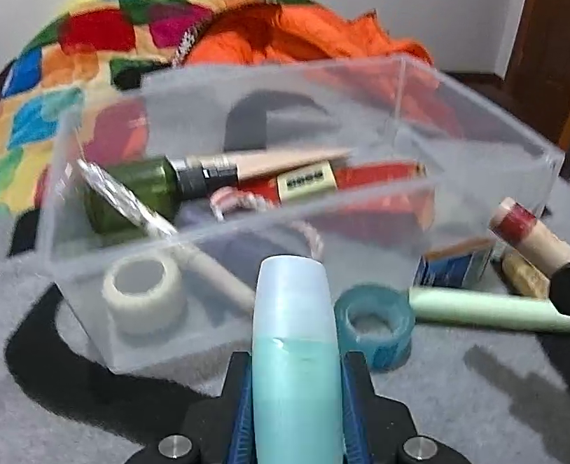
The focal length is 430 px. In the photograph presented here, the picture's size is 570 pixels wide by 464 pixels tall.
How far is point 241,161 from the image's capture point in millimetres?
294

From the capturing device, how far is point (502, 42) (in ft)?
7.078

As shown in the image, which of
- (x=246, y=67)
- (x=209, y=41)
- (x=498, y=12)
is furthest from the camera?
(x=498, y=12)

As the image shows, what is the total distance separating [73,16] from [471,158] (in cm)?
81.0

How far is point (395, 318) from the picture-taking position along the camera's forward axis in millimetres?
196

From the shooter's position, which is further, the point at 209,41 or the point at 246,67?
the point at 209,41

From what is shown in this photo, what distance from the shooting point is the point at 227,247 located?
15.6 centimetres

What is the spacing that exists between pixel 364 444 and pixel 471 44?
100.14 inches

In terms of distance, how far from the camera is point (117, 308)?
0.514 ft

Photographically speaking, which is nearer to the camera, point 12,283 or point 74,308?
point 74,308

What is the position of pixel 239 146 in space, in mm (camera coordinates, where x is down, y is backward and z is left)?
(-62, -308, 33)

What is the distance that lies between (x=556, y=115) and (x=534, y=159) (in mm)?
2205

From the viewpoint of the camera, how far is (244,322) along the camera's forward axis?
0.629ft

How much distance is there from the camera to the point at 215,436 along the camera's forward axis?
83 mm

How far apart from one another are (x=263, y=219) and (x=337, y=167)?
6.16 inches

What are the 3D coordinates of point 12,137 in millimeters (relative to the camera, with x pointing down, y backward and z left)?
(-151, -554, 418)

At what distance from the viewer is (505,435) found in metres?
0.156

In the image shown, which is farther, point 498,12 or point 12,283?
point 498,12

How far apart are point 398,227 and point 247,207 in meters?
0.104

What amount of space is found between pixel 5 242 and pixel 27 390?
136 millimetres

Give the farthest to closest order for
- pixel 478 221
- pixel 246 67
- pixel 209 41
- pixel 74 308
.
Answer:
1. pixel 209 41
2. pixel 246 67
3. pixel 478 221
4. pixel 74 308

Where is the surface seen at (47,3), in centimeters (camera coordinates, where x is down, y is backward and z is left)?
(-88.9, -130.0, 91.4)

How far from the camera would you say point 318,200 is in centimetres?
16.4
